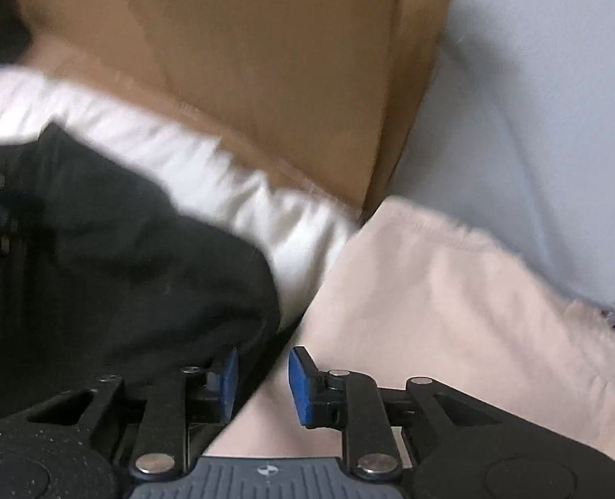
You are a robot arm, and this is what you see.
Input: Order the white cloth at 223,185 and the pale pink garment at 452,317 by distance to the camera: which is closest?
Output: the pale pink garment
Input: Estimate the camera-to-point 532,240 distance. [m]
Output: 0.213 metres
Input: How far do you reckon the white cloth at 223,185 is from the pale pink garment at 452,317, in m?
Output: 0.171 metres
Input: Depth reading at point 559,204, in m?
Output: 0.185 metres
